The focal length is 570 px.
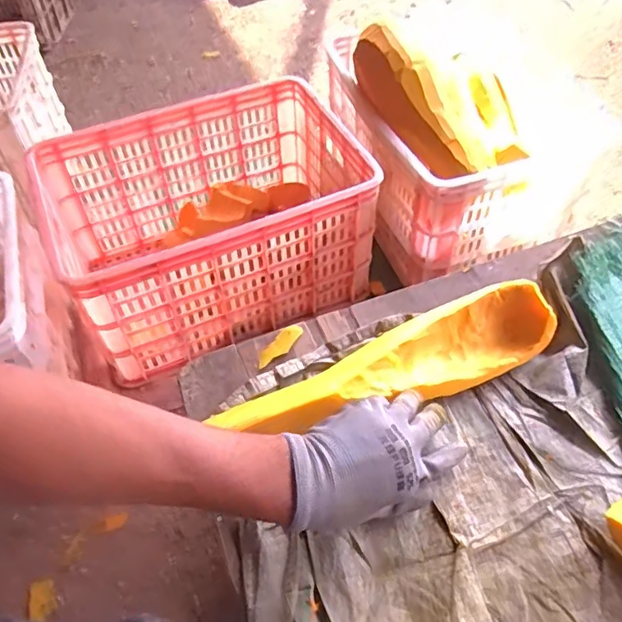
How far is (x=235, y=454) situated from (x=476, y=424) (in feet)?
0.81

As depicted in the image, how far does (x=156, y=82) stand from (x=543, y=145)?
1.07 metres

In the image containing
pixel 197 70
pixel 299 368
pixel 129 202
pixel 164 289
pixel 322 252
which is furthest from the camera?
pixel 197 70

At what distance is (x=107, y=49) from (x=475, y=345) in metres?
1.58

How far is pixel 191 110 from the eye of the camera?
0.99m

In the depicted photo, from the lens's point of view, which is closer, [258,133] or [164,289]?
[164,289]

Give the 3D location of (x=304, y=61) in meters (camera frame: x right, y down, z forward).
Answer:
(-0.018, -0.714, 1.633)

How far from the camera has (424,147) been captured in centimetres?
93.8

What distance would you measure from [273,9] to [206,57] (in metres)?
0.34

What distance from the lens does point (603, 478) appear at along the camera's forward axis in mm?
488

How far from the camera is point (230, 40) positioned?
1.66m

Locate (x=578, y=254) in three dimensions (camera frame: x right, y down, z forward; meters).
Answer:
(0.275, -0.058, 0.587)

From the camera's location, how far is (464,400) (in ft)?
1.77

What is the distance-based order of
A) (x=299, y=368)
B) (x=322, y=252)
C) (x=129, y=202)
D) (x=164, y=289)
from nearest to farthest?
(x=299, y=368) → (x=164, y=289) → (x=322, y=252) → (x=129, y=202)

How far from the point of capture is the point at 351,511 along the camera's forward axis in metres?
0.42

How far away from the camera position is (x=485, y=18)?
1.80m

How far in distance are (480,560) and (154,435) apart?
0.902 ft

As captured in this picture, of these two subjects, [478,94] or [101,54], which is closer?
[478,94]

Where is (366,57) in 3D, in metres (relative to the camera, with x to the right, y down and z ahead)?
(0.097, -0.447, 1.002)

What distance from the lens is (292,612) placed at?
426 mm

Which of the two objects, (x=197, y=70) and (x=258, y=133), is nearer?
(x=258, y=133)

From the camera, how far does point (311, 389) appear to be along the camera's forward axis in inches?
20.60

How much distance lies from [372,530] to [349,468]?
0.297 feet
